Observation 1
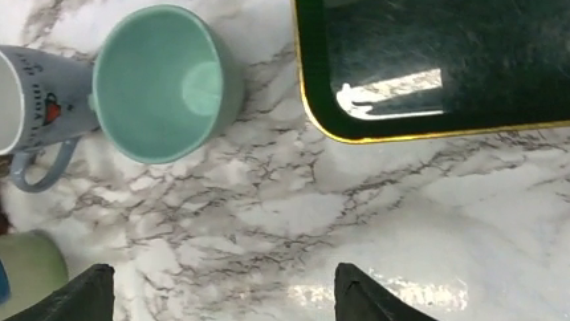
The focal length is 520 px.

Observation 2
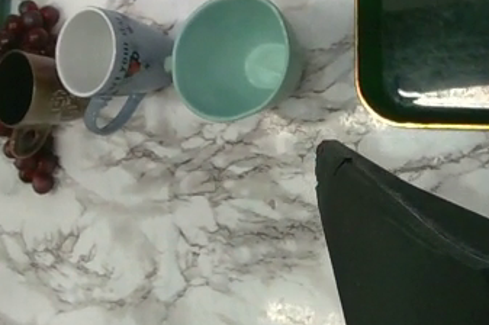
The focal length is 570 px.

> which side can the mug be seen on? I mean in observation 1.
Left
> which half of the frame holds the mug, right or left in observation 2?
Left
